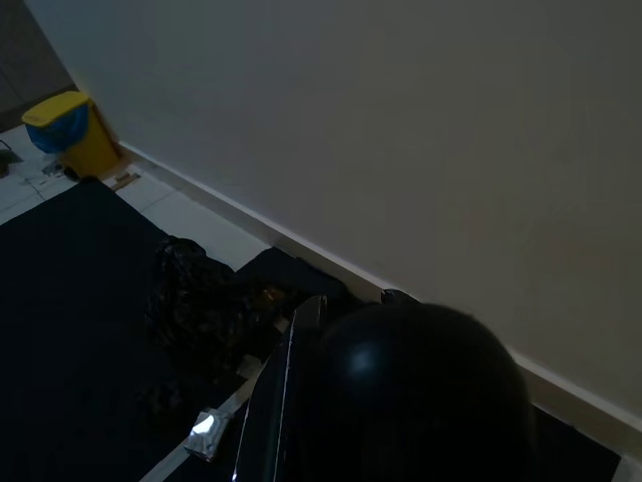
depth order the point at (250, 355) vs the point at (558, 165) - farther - The point at (250, 355).
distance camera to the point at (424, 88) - 49 cm.
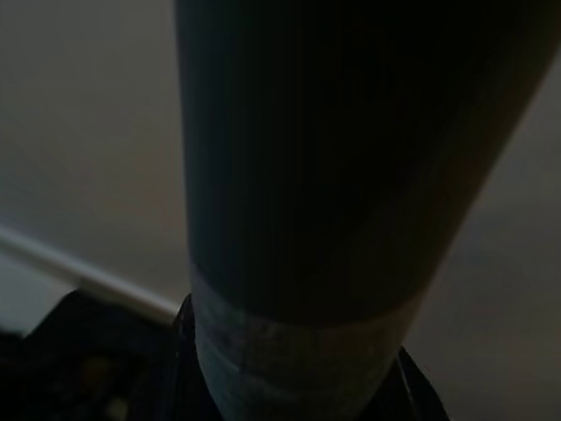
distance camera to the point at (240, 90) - 5 cm.
